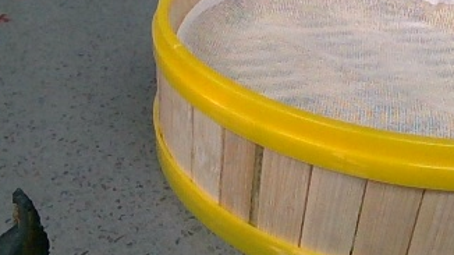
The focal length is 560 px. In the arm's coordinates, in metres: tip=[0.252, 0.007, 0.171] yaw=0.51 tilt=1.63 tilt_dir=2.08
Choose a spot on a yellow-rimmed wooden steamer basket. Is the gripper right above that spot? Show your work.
Yellow-rimmed wooden steamer basket: pixel (358, 209)
Where the gripper would land: below the picture
Error right in the picture: about 0.036 m
Error up in the picture: about 0.067 m
Picture right, in the arm's axes = (cos(yaw), sin(yaw)) = (cos(0.51), sin(0.51)) = (0.873, 0.488)
Picture up, in the arm's axes = (-sin(yaw), cos(yaw)) = (-0.488, 0.873)
Move = error right * picture right + error up * picture up = 0.036 * (0.873, 0.488) + 0.067 * (-0.488, 0.873) = (-0.001, 0.076) m
New position = tip + move = (0.252, 0.007) + (-0.001, 0.076) = (0.251, 0.083) m
Length of the move = sqrt((-0.001)^2 + 0.076^2) = 0.076 m
Lined up (within 0.02 m)? 0.076 >= 0.02, so no
